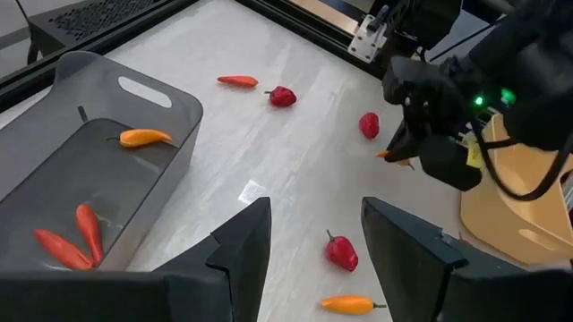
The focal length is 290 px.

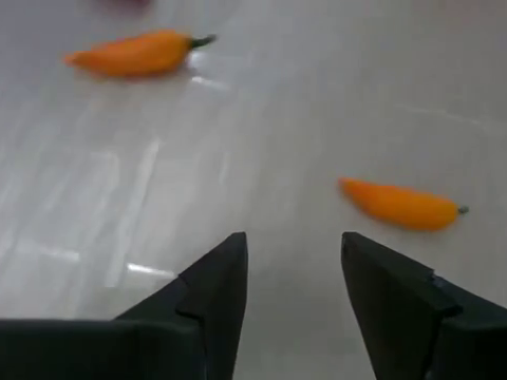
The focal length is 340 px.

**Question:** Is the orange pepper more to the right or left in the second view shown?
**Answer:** right

